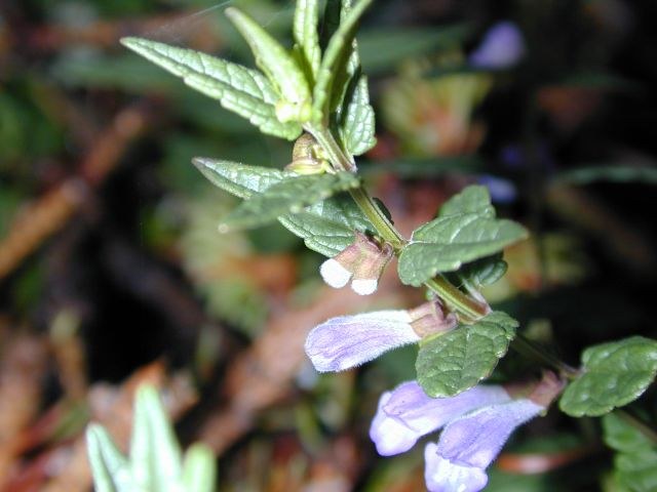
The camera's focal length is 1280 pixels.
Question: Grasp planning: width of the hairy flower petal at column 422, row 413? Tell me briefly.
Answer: 0.6 centimeters or so.

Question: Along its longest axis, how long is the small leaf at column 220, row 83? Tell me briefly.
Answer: around 2.2 centimeters

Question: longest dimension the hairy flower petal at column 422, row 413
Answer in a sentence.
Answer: It comes to about 1.7 centimeters.

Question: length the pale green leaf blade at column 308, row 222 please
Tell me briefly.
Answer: around 2.3 centimeters

